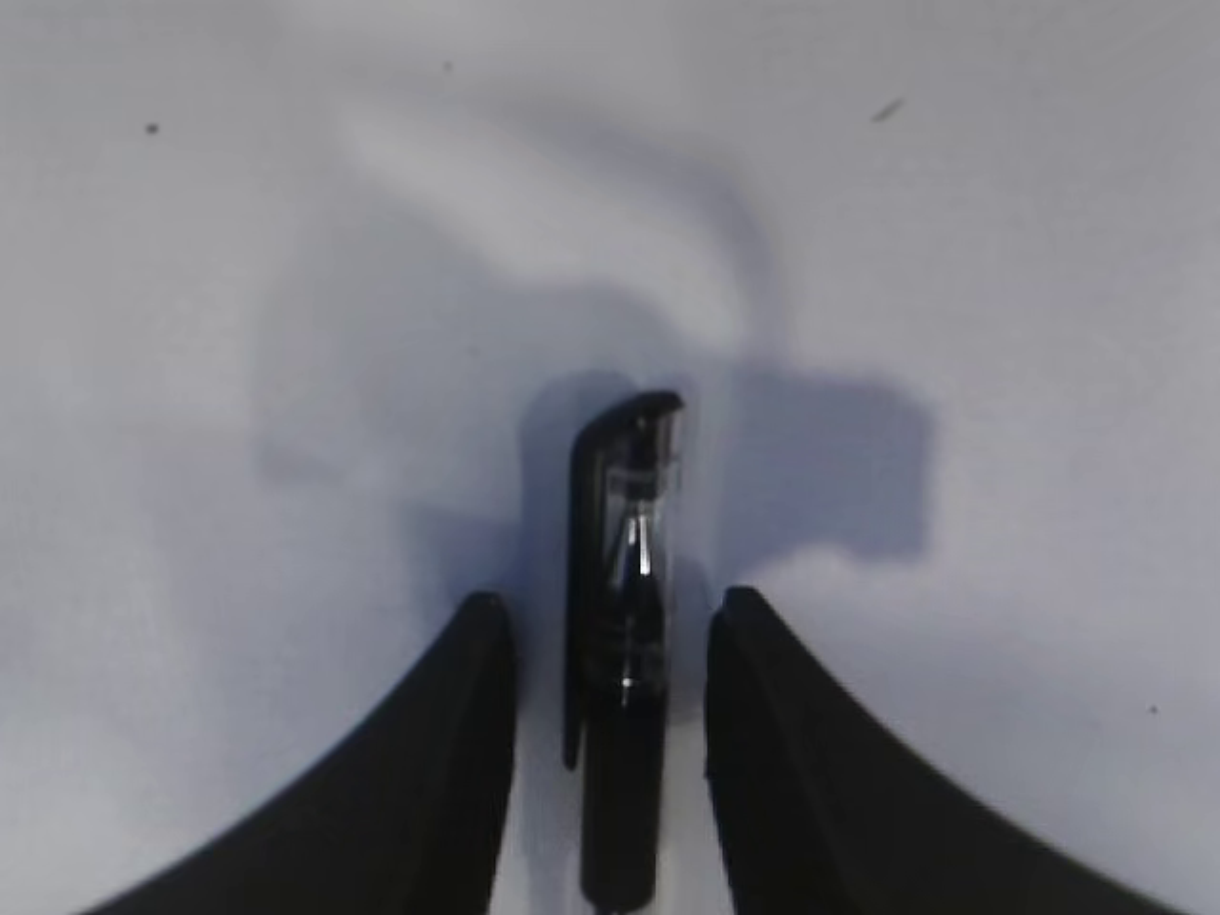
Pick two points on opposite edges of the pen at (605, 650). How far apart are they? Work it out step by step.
Actual span ≈ 1.3 cm
Endpoints: (566, 649), (667, 654)
Apparent span = √((667 − 566)² + (654 − 649)²) = 101 px
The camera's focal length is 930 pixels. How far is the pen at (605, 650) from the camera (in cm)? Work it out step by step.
Depth = focal length × actual span / apparent span = 930 × 1.3 / 101 = 12.0 cm
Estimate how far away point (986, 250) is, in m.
0.12
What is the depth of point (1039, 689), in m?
0.13
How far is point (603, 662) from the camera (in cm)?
11.7
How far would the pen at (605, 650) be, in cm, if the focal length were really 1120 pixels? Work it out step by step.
Depth = focal length × actual span / apparent span = 1120 × 1.3 / 101 = 14.4 cm
